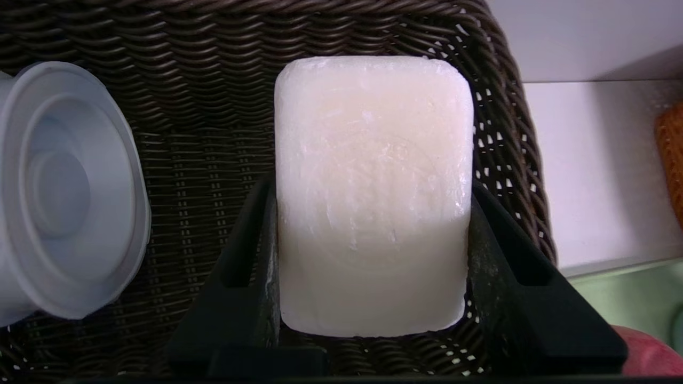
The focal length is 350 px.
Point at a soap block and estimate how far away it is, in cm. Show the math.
Location: (373, 197)
Opposite edges: (374, 56), (374, 336)
Size in pixels = 336 - 56 = 280 px
True size ≈ 8.8 cm
Distance = focal length × true size / size in pixels = 350 × 8.8 / 280 = 11.0 cm
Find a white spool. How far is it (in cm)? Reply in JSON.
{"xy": [64, 192], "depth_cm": 15.0}
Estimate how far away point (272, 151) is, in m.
0.23
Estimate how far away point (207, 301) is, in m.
0.08
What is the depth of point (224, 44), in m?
0.16
